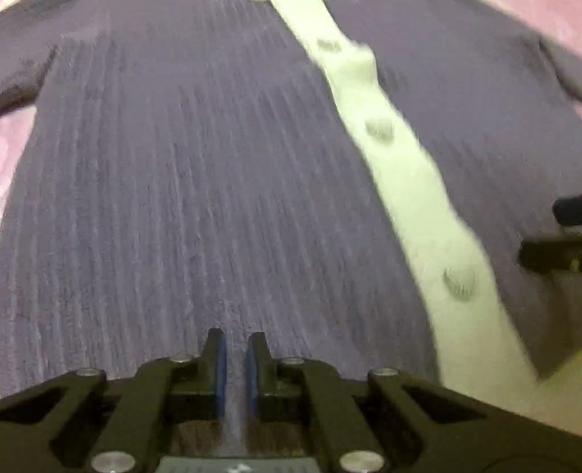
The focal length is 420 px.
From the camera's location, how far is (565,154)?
27.1cm

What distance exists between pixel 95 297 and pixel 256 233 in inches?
3.07

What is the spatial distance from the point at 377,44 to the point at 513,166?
0.467 ft

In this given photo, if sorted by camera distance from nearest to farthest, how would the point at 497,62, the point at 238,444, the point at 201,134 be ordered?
the point at 238,444 < the point at 201,134 < the point at 497,62

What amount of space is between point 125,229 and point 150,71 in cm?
12.8

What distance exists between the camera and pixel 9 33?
0.272 m

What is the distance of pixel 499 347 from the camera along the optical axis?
178 millimetres

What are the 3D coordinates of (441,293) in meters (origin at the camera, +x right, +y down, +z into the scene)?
(0.070, 0.026, 0.187)

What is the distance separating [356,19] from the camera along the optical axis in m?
0.326

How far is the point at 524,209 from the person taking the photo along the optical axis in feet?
0.753

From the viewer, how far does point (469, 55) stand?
321mm

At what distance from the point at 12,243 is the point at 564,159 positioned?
361 mm

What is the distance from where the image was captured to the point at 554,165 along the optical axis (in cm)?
26.1

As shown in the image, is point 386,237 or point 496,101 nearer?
point 386,237

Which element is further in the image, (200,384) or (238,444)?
(238,444)

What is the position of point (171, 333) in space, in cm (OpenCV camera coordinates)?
(-4.7, 3.8, 15.9)

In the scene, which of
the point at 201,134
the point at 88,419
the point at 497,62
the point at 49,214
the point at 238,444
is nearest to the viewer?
the point at 88,419

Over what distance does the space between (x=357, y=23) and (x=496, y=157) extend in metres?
0.164

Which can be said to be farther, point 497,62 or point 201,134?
point 497,62

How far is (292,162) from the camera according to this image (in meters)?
0.223

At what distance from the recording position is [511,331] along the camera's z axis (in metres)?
0.184

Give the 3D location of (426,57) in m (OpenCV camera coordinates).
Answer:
(0.113, -0.142, 0.307)

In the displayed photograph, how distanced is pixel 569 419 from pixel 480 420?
15.6 centimetres
